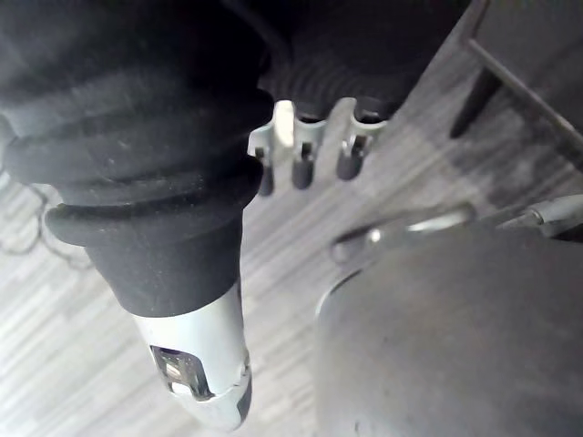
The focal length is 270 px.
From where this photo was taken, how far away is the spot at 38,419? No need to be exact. 72 cm.
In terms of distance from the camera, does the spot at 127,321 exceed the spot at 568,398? Yes.
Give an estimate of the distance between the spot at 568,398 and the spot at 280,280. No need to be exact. 52 cm.
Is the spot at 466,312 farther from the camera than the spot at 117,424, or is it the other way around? The spot at 117,424.
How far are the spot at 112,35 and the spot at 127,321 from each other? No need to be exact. 77 cm.
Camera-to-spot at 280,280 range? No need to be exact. 59 cm.
